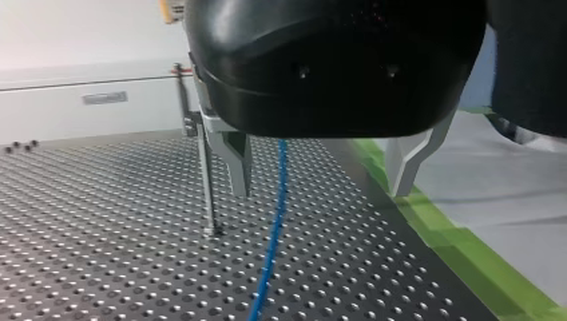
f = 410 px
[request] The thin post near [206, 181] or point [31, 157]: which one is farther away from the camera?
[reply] point [31, 157]
